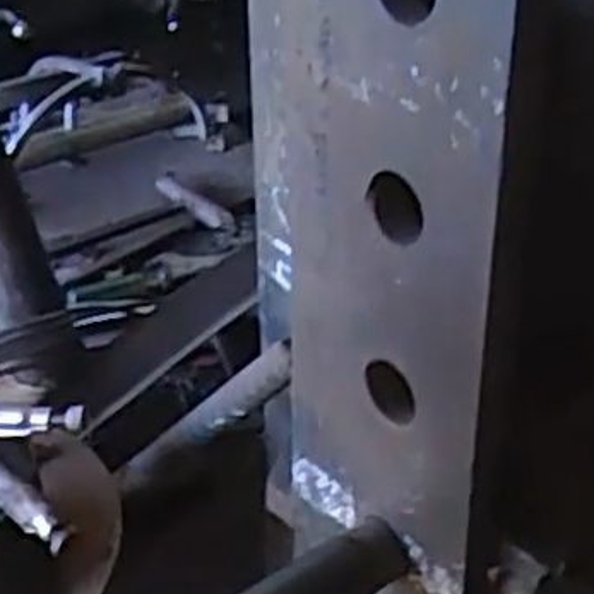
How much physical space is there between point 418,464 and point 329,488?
0.293ft

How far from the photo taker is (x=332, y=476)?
566 millimetres

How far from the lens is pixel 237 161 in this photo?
1147mm

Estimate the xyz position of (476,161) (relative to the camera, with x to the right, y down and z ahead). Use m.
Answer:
(0.065, -0.049, 0.389)

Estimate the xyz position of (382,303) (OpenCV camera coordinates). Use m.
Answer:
(0.037, 0.003, 0.476)

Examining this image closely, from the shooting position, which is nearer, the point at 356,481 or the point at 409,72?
the point at 409,72

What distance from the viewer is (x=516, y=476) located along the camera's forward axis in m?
0.714

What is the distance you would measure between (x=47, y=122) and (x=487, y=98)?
81.1cm

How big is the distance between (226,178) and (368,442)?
26.14 inches

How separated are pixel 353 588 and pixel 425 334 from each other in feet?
0.453

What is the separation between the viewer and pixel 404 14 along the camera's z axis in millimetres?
394

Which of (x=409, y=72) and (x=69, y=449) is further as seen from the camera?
(x=69, y=449)

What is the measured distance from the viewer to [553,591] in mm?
452

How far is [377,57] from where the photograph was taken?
41.0cm

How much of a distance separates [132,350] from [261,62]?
0.280m

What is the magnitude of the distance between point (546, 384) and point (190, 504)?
0.277 meters

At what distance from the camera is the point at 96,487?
691mm

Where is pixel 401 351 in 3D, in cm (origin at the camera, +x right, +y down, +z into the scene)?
(4.6, 2.4, 47.8)

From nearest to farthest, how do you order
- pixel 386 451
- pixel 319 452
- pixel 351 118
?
1. pixel 351 118
2. pixel 386 451
3. pixel 319 452

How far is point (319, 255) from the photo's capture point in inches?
20.03

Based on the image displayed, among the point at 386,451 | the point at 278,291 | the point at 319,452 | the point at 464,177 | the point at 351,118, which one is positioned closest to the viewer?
the point at 464,177

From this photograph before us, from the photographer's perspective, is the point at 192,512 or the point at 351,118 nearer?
the point at 351,118

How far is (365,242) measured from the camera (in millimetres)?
471
